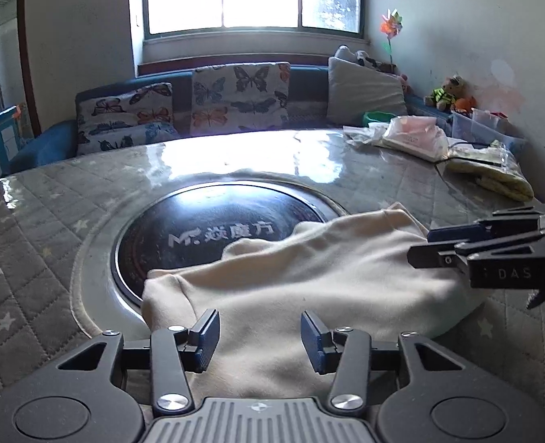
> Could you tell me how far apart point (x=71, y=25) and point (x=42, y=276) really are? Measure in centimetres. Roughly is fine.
About 203 centimetres apart.
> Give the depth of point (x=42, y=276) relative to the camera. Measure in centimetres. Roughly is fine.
I'd say 24 centimetres.
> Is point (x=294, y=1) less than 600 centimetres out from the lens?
Yes.
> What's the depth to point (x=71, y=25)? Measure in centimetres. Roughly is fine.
131 centimetres from the camera.
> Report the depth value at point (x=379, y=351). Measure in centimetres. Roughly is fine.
Around 9 centimetres.
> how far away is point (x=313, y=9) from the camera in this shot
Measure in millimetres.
Estimated at 2330 millimetres.
